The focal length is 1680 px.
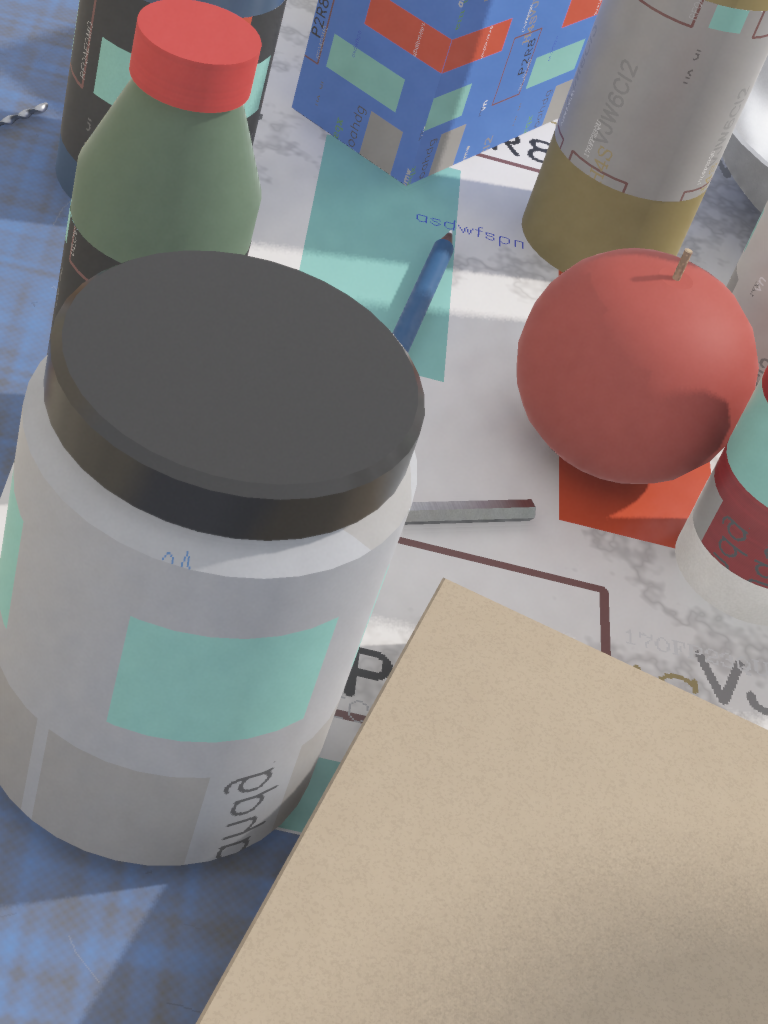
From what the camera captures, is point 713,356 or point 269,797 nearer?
point 269,797

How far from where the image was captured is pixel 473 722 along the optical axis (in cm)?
41.3

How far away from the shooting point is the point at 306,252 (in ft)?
1.937

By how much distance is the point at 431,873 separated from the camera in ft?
1.238

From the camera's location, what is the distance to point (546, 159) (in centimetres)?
62.1

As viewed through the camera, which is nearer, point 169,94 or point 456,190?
point 169,94

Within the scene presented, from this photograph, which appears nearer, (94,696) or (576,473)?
(94,696)

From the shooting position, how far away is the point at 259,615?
0.332 metres

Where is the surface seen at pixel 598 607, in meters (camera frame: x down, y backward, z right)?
(0.028, -0.496, 0.063)

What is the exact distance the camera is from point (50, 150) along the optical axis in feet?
1.961

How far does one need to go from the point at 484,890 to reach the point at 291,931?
0.047m

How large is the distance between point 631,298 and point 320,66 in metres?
0.203

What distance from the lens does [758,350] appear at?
1.852 feet

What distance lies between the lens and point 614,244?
61.0 centimetres

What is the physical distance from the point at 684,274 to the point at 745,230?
7.31 inches

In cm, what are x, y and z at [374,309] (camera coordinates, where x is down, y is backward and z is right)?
(-6.9, -57.6, -0.3)

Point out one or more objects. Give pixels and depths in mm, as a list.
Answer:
- jar (195,549): 321 mm

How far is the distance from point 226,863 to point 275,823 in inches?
0.59
